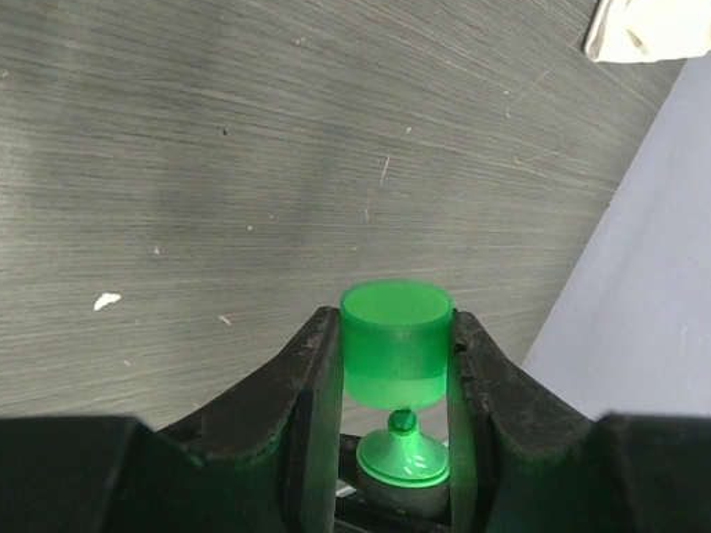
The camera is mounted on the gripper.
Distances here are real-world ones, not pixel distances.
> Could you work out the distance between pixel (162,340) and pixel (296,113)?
About 11.9 centimetres.
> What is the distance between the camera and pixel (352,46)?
About 26.3 centimetres.
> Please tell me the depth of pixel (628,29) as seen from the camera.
About 40.8 centimetres.
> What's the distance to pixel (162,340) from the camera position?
About 27.9 centimetres.
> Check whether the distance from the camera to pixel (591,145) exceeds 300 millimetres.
Yes.
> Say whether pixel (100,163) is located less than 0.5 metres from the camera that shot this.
Yes.
